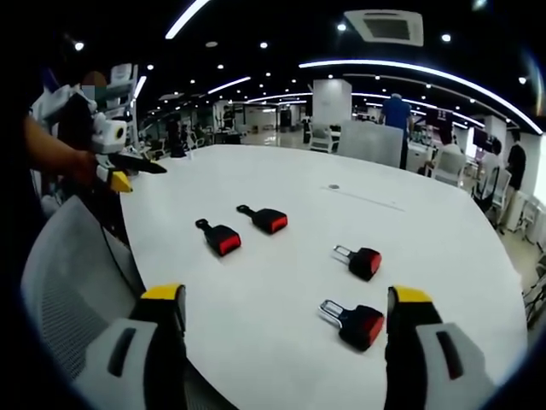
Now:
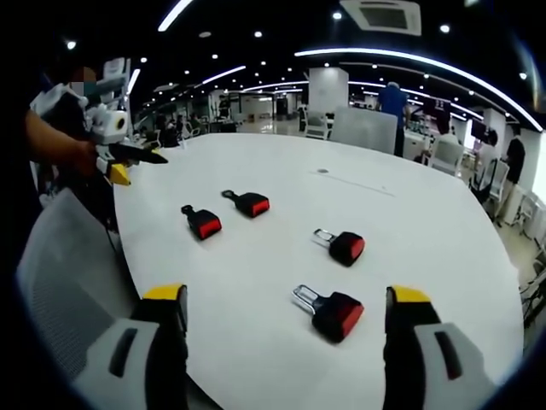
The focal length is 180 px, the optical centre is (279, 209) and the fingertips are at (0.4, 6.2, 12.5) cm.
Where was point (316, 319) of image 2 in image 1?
[342, 332]
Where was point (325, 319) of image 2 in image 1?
[352, 331]
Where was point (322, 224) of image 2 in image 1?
[338, 240]
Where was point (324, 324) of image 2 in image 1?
[351, 336]
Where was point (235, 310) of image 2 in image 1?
[262, 325]
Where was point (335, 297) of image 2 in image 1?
[360, 310]
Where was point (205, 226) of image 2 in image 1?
[224, 243]
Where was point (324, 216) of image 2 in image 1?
[339, 232]
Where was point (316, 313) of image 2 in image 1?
[343, 325]
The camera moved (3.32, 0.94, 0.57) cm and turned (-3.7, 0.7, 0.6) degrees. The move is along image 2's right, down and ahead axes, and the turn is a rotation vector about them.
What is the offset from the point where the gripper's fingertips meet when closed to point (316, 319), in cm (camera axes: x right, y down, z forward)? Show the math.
In image 1: (342, 332)
Lens distortion: too large to triangulate
Estimated depth ≈ 16.9 cm
Right of the camera ≈ 4.0 cm
Down from the camera ≈ 12.1 cm
Offset = (right, down, depth) - fingertips = (4.0, 12.1, 16.9) - (0.4, 6.2, 12.5) = (3.6, 5.9, 4.4) cm
Would the fingertips close on that exact spot? no
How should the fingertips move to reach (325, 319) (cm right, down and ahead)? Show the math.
In image 1: (352, 331)
Lens distortion: too large to triangulate
Estimated depth ≈ 16.2 cm
Right of the camera ≈ 4.9 cm
Down from the camera ≈ 11.7 cm
Offset = (right, down, depth) - fingertips = (4.9, 11.7, 16.2) - (0.4, 6.2, 12.5) = (4.5, 5.5, 3.7) cm
Would the fingertips close on that exact spot? no
